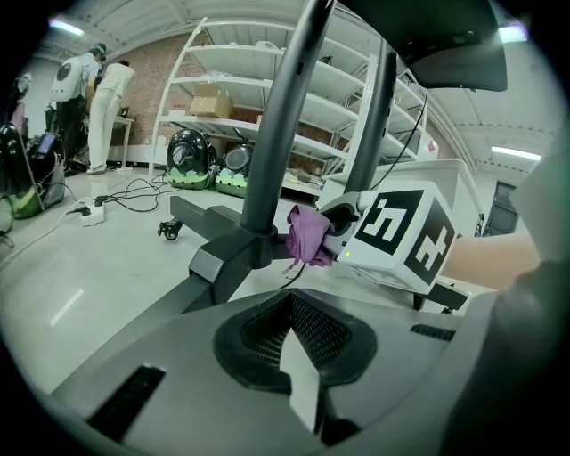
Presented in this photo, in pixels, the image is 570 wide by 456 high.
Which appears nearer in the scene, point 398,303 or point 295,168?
point 398,303

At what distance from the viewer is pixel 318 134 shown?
5.343 feet

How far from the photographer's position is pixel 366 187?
0.25m

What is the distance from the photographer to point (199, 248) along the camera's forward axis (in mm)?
118

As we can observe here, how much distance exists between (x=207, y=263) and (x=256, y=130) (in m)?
1.25

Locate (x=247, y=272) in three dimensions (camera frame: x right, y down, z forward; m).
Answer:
(-0.056, 0.067, 0.175)

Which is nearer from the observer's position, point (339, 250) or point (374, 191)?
point (374, 191)

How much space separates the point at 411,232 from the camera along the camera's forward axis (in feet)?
0.21

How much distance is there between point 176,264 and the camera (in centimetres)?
24.4

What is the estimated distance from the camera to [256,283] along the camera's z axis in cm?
27.2

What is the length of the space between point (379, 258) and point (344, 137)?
6.911 feet

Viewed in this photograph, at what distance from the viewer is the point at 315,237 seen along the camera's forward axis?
0.19 metres

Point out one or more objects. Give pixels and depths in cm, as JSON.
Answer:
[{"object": "cloth", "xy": [307, 236], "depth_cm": 19.0}, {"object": "upright pole", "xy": [277, 134], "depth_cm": 14.7}]

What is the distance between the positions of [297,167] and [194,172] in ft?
4.41

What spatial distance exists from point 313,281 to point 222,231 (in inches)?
9.82

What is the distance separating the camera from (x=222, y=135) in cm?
142.3

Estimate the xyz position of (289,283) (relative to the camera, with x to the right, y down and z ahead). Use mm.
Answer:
(5, 138, 298)

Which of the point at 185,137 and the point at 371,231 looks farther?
the point at 185,137
